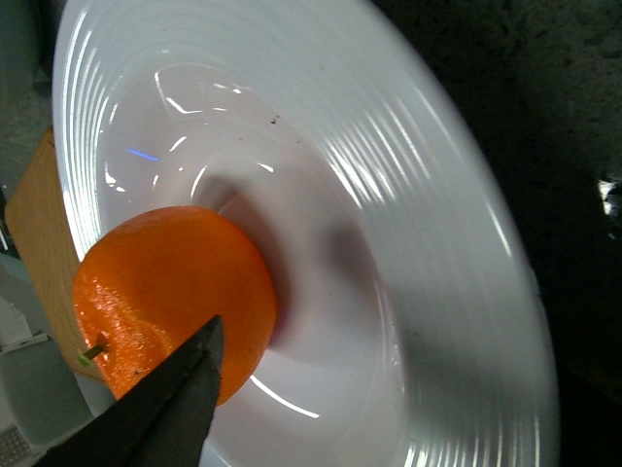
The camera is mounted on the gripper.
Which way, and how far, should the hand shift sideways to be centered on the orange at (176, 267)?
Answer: left by 4.9 centimeters
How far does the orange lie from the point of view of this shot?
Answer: 11.8 centimeters
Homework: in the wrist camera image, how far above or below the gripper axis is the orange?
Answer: up by 0.3 centimeters
